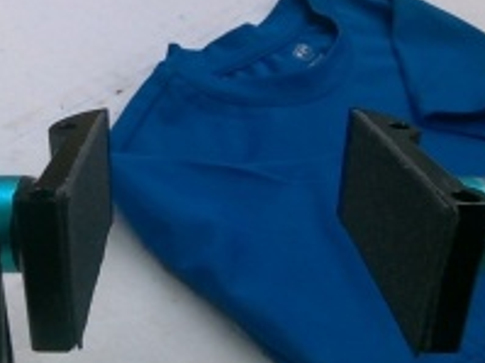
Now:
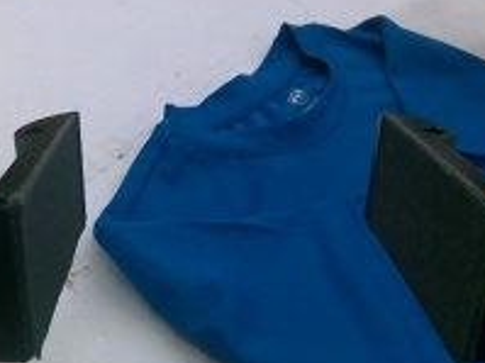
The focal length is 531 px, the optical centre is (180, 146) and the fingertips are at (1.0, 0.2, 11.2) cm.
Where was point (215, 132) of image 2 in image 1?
[217, 78]
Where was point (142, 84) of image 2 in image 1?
[145, 22]
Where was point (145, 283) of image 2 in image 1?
[138, 217]
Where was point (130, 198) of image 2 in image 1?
[127, 132]
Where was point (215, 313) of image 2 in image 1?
[207, 252]
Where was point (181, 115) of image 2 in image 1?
[184, 57]
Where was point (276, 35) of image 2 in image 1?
out of view
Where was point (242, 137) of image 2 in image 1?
[244, 86]
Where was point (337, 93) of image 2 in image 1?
[342, 53]
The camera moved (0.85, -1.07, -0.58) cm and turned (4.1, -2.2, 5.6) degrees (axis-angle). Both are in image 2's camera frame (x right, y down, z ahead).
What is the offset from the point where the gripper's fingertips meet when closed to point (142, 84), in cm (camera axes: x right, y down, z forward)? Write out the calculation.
Same point in image 1: (145, 22)
Lens distortion: small
Corrected for the turn = (145, 22) rotated by (-4.1, 2.2, -5.6) degrees = (156, 65)
Disparity in y = 65 − 84 = -19 px
Pixels from centre = 65 − 146 = -81 px
Depth = (focal length × move down − pixels from centre × move ahead) ÷ disparity = (531 × (-1.07) − (-81) × (-0.58)) ÷ (-19) = (-568.17 − 46.98) ÷ (-19) = -615.15 ÷ (-19) = 32.4 cm
Right of the camera = (x − centre x) × depth ÷ focal length = (142 − 180) × 32.4 ÷ 531 = -2.3 cm
Down from the camera = (y − centre y) × depth ÷ focal length = (84 − 146) × 32.4 ÷ 531 = -3.8 cm
From the fingertips = (right, down, depth) − fingertips = (-2.3, -3.8, 32.4) − (1.0, 0.2, 11.2) = (-3.3, -4.0, 21.2) cm
Is that point where the fingertips would close? no
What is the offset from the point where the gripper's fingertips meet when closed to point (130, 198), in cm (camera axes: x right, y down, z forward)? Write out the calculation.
Same point in image 1: (127, 132)
Lens distortion: small
Corrected for the turn = (127, 132) rotated by (-4.1, 2.2, -5.6) degrees = (148, 174)
Disparity in y = 174 − 198 = -24 px
Pixels from centre = 174 − 146 = 28 px
Depth = (focal length × move down − pixels from centre × move ahead) ÷ disparity = (531 × (-1.07) − 28 × (-0.58)) ÷ (-24) = (-568.17 − (-16.24)) ÷ (-24) = -551.93 ÷ (-24) = 23.0 cm
Right of the camera = (x − centre x) × depth ÷ focal length = (130 − 180) × 23.0 ÷ 531 = -2.2 cm
Down from the camera = (y − centre y) × depth ÷ focal length = (198 − 146) × 23.0 ÷ 531 = 2.3 cm
From the fingertips = (right, down, depth) − fingertips = (-2.2, 2.3, 23.0) − (1.0, 0.2, 11.2) = (-3.2, 2.1, 11.8) cm
Is that point where the fingertips would close? no
